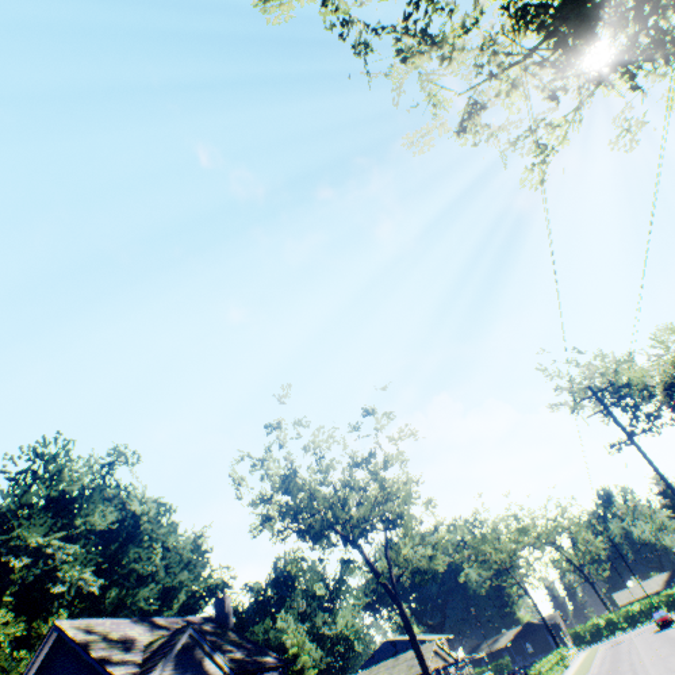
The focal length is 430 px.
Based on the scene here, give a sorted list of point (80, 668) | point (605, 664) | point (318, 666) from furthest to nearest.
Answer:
point (318, 666)
point (605, 664)
point (80, 668)

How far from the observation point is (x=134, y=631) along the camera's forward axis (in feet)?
75.6

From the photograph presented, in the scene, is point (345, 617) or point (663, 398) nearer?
point (663, 398)

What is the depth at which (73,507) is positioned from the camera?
46216 millimetres

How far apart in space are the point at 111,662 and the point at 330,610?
2702 inches

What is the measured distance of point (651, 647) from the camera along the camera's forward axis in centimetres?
3665

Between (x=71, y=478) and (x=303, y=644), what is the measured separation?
137ft

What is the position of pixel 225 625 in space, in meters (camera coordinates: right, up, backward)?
(-7.40, -19.19, -28.25)

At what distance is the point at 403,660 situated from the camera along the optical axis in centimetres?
4345

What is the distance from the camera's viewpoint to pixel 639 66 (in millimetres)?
8986

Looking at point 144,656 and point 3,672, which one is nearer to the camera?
point 144,656

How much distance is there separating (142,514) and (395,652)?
136ft

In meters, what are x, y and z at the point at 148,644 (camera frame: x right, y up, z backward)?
(-9.48, -15.51, -21.50)

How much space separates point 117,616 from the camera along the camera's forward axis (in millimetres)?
48180

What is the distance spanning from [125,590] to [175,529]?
789 cm

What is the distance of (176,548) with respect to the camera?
2280 inches

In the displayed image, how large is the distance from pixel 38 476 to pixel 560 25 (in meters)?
54.3

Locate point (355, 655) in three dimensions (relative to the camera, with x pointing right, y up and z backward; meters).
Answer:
(3.19, -55.80, -73.66)

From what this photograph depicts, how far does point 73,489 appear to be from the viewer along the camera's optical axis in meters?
46.8

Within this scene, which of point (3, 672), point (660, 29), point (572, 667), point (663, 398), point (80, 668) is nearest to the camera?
point (660, 29)

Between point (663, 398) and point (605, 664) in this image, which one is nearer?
point (663, 398)

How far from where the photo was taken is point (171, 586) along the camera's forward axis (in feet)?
181

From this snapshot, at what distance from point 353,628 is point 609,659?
40.9m
